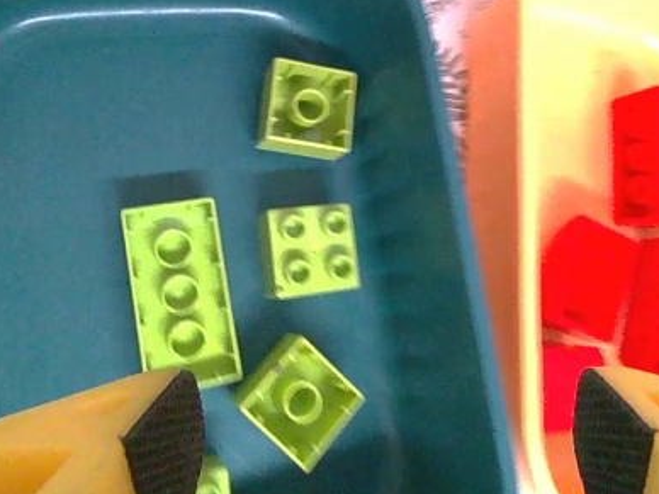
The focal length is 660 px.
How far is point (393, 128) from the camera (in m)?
0.246
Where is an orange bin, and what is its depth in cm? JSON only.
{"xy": [620, 7], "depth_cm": 33.2}
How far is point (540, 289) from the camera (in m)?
0.276
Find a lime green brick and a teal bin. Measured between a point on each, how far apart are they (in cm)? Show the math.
Lime green brick: pixel (172, 240), depth ≈ 23.0 cm
Teal bin: pixel (67, 44), depth ≈ 23.9 cm
Offset in the image plane ≈ 8.1 cm
Depth offset = 23.9 − 23.0 = 0.9 cm
Straight-line distance = √(offset in the image plane² + depth offset²) = √(8.1² + 0.9²) = 8.1 cm
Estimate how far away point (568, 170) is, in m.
0.316
